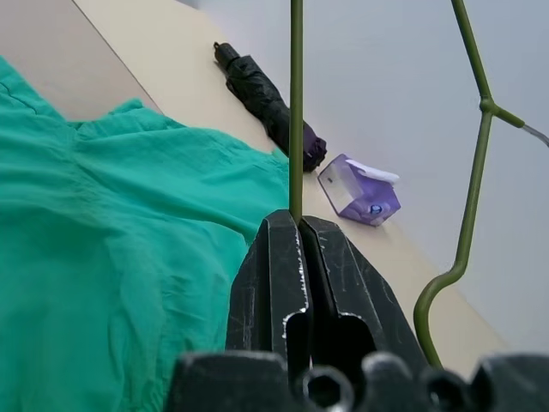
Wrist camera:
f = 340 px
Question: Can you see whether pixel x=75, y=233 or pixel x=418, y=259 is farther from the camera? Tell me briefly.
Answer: Pixel x=418, y=259 is further away.

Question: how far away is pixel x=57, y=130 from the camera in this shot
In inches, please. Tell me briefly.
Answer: Its depth is about 11.1 inches.

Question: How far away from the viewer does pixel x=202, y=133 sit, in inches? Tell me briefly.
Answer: Depth: 16.0 inches.

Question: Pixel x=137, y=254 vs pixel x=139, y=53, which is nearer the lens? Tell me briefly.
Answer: Pixel x=137, y=254 is closer.

